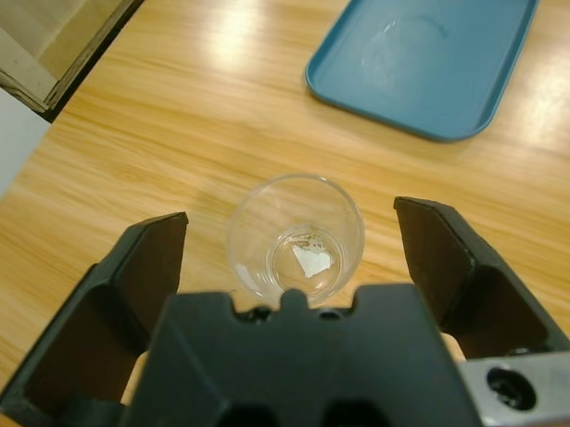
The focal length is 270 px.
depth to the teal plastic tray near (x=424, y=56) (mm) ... 269
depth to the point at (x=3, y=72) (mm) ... 437
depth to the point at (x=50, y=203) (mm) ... 286
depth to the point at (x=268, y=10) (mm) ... 333
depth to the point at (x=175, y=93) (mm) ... 311
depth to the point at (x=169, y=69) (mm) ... 325
